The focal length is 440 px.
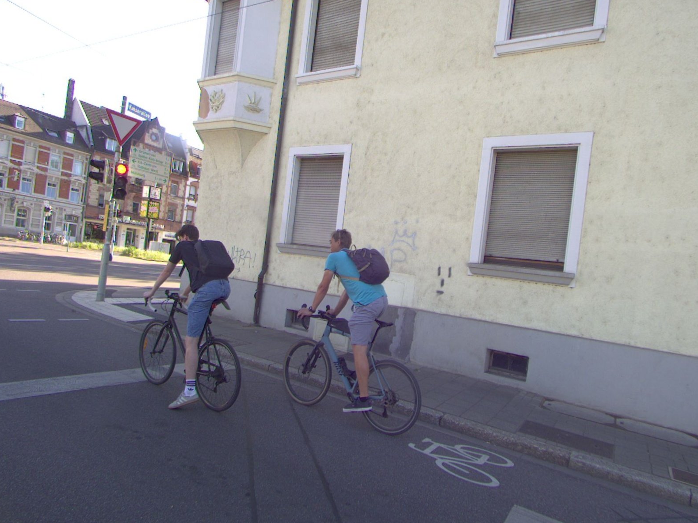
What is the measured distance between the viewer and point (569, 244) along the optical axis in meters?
6.07

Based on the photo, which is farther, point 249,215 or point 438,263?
point 249,215

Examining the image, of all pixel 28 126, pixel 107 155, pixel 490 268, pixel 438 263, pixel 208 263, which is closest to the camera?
pixel 208 263

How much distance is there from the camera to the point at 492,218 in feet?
22.3

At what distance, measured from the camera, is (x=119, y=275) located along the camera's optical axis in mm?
18411

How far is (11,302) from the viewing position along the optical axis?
9072 mm

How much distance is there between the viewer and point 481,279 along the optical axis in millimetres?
6695

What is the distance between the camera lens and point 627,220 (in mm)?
5661

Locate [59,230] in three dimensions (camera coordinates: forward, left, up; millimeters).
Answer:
(53822, 34741, 3562)

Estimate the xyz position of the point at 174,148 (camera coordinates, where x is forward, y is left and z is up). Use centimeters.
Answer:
(6869, 2679, 1679)

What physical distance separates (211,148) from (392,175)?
15.5ft

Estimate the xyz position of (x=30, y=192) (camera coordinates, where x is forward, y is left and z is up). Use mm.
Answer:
(51324, 36269, 7498)

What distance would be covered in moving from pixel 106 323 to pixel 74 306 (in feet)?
6.16

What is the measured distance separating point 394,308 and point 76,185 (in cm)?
6152

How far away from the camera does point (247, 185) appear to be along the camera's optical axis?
9605mm

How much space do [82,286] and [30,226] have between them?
48.1 metres

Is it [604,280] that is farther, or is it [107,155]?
[107,155]

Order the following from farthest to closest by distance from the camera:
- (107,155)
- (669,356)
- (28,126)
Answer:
(107,155) > (28,126) > (669,356)

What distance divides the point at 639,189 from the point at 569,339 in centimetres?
210

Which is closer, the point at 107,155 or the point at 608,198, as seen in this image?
the point at 608,198

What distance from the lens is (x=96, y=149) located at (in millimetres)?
56521

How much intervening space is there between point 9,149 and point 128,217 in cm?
1380

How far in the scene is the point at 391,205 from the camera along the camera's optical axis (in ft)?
25.0
